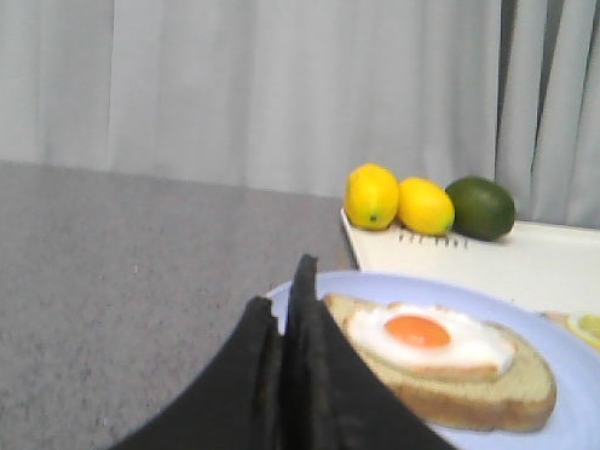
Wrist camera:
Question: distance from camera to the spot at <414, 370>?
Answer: 34.5 centimetres

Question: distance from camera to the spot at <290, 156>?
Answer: 80.1 centimetres

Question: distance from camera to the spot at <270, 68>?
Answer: 75.9 centimetres

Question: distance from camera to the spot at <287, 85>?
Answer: 76.7 centimetres

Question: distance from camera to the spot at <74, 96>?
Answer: 75.9 centimetres

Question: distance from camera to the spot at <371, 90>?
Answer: 77.2 centimetres

